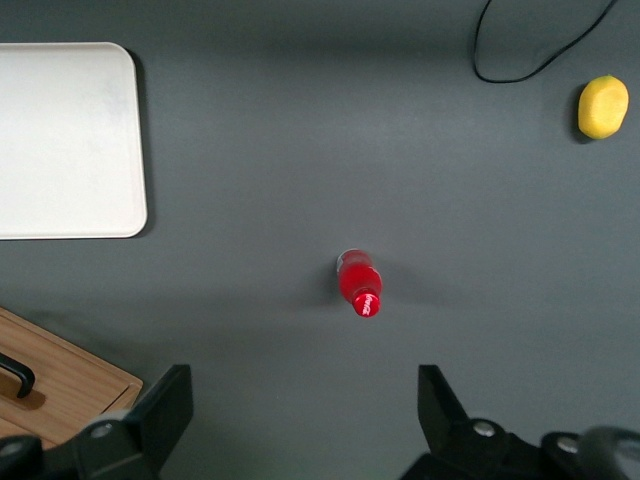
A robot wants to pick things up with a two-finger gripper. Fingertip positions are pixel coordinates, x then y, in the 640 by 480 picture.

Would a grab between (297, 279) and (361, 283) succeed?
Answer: No

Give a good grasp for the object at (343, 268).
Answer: [[333, 288], [396, 290]]

